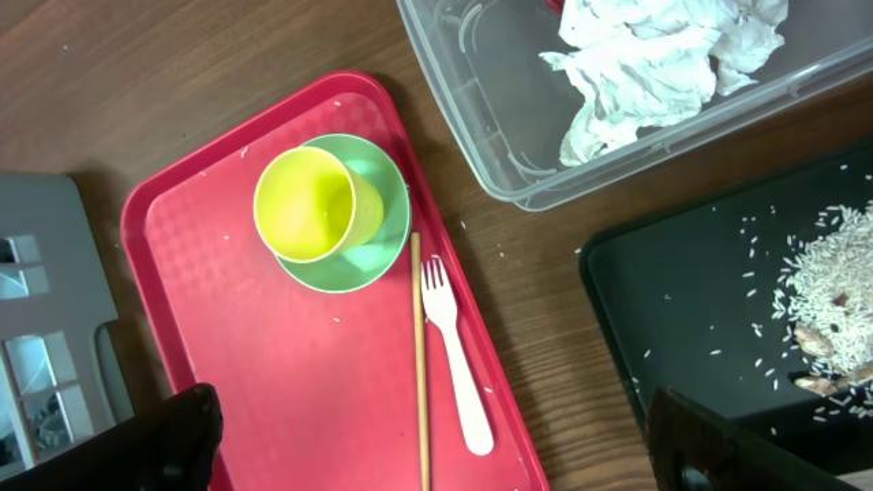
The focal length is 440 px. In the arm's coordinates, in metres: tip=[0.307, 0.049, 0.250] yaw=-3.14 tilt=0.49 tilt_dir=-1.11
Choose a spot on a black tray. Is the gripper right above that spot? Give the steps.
Black tray: at (664, 263)
Going straight down, the gripper lands at: (510, 291)
Gap right in the picture ≈ 0.111 m
Gap up in the picture ≈ 0.024 m
Picture right, in the arm's axes = (cos(yaw), sin(yaw)) = (cos(-3.14), sin(-3.14)) = (-1.000, -0.002)
Picture up, in the arm's axes = (-sin(yaw), cos(yaw)) = (0.002, -1.000)
Move = gap right × picture right + gap up × picture up = 0.111 × (-1.000, -0.002) + 0.024 × (0.002, -1.000) = (-0.111, -0.024) m
Target = tip + move = (0.307, 0.049) + (-0.111, -0.024) = (0.196, 0.025) m
Distance to move = √((-0.111)² + (-0.024)²) = 0.114 m
Lined up (within 0.02 m)? 0.114 ≥ 0.02, so no
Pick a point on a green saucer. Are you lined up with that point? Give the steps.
Green saucer: at (352, 268)
Going straight down, the gripper lands at: (510, 291)
Gap right in the picture ≈ -0.117 m
Gap up in the picture ≈ 0.018 m
Picture right, in the arm's axes = (cos(yaw), sin(yaw)) = (cos(-3.14), sin(-3.14)) = (-1.000, -0.002)
Picture up, in the arm's axes = (-sin(yaw), cos(yaw)) = (0.002, -1.000)
Move = gap right × picture right + gap up × picture up = -0.117 × (-1.000, -0.002) + 0.018 × (0.002, -1.000) = (0.117, -0.018) m
Target = tip + move = (0.307, 0.049) + (0.117, -0.018) = (0.424, 0.031) m
Distance to move = √(0.117² + (-0.018)²) = 0.118 m
Lined up (within 0.02 m)? 0.118 ≥ 0.02, so no
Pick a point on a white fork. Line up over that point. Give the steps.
White fork: at (441, 307)
Going straight down, the gripper lands at: (510, 291)
Gap right in the picture ≈ -0.053 m
Gap up in the picture ≈ -0.014 m
Picture right, in the arm's axes = (cos(yaw), sin(yaw)) = (cos(-3.14), sin(-3.14)) = (-1.000, -0.002)
Picture up, in the arm's axes = (-sin(yaw), cos(yaw)) = (0.002, -1.000)
Move = gap right × picture right + gap up × picture up = -0.053 × (-1.000, -0.002) + (-0.014) × (0.002, -1.000) = (0.053, 0.014) m
Target = tip + move = (0.307, 0.049) + (0.053, 0.014) = (0.360, 0.063) m
Distance to move = √(0.053² + 0.014²) = 0.055 m
Lined up before the move (within 0.02 m)? 0.055 ≥ 0.02, so no
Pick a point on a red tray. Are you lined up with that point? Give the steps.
Red tray: at (310, 374)
Going straight down, the gripper lands at: (510, 291)
Gap right in the picture ≈ -0.174 m
Gap up in the picture ≈ -0.080 m
Picture right, in the arm's axes = (cos(yaw), sin(yaw)) = (cos(-3.14), sin(-3.14)) = (-1.000, -0.002)
Picture up, in the arm's axes = (-sin(yaw), cos(yaw)) = (0.002, -1.000)
Move = gap right × picture right + gap up × picture up = -0.174 × (-1.000, -0.002) + (-0.080) × (0.002, -1.000) = (0.174, 0.080) m
Target = tip + move = (0.307, 0.049) + (0.174, 0.080) = (0.481, 0.129) m
Distance to move = √(0.174² + 0.080²) = 0.192 m
Lined up (within 0.02 m)? 0.192 ≥ 0.02, so no
